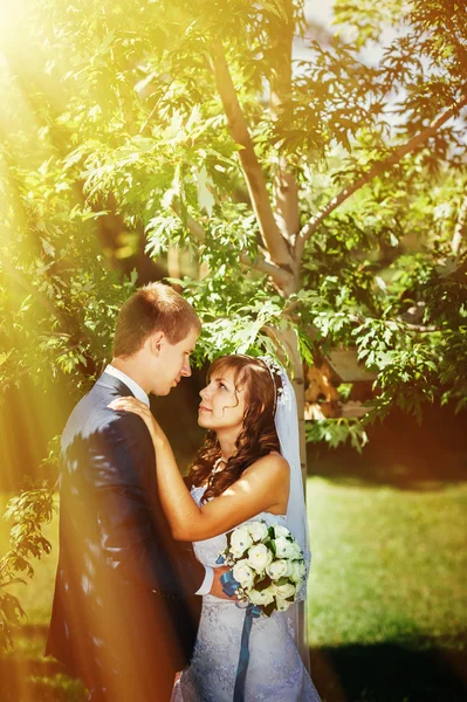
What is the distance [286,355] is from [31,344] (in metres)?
1.75

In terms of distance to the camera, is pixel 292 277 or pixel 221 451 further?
pixel 292 277

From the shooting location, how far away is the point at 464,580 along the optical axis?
1095 centimetres

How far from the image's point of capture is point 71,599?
3.45 meters

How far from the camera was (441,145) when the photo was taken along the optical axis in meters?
6.50

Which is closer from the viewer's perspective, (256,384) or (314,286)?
(256,384)

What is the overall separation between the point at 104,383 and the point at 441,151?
530cm

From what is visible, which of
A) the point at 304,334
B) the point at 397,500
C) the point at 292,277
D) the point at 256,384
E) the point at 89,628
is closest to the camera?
the point at 89,628

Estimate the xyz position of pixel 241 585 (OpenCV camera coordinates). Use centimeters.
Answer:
(4, 123, 360)

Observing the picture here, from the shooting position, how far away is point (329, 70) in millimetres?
5484

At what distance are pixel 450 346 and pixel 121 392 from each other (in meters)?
2.61

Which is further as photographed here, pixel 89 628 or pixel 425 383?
pixel 425 383

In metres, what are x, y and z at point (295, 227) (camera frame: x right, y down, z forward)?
(0.56, -1.11, 6.13)

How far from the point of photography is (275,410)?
4.22 meters

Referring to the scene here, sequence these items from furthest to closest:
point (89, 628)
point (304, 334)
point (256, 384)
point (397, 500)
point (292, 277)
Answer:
1. point (397, 500)
2. point (292, 277)
3. point (304, 334)
4. point (256, 384)
5. point (89, 628)

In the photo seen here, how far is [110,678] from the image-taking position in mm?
3309

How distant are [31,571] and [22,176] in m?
2.88

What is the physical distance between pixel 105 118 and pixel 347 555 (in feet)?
30.9

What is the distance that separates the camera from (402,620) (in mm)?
9570

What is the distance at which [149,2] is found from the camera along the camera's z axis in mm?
4594

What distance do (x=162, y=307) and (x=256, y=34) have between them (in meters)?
2.89

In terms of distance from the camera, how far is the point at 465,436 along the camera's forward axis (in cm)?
1694

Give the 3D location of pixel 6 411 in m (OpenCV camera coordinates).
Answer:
(-2.19, 0.58, 6.60)
